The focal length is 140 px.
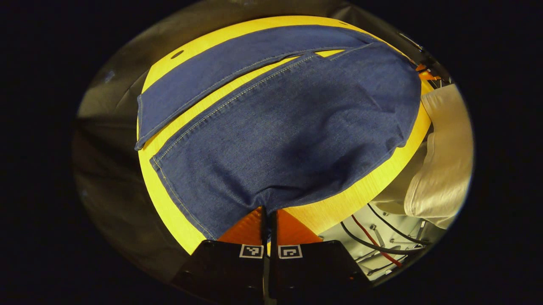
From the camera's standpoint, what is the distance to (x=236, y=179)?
0.131 meters

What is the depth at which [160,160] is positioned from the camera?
0.147m

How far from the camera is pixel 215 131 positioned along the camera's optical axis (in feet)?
0.467

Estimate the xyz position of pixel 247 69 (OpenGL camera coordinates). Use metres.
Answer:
(-0.035, 0.140, -0.157)

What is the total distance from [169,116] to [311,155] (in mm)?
216

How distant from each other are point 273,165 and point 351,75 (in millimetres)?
172

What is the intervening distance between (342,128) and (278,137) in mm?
66

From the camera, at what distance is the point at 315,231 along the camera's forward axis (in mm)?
116

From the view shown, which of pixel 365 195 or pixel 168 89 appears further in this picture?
pixel 168 89

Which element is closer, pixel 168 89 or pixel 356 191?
pixel 356 191

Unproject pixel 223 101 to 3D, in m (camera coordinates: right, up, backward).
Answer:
(-0.059, 0.074, -0.148)

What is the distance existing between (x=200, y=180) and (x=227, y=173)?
3.7 cm

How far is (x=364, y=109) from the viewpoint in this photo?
121 mm

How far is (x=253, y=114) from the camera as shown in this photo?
139 mm

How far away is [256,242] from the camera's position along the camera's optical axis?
0.239ft

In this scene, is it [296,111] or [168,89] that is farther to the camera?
[168,89]

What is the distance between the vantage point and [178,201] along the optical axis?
0.438ft

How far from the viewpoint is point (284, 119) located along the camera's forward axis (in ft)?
0.440

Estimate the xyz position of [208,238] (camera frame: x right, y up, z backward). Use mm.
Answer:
(-76, -114, -121)

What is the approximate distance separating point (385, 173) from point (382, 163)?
0.019m

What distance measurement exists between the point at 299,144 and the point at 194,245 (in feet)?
0.678
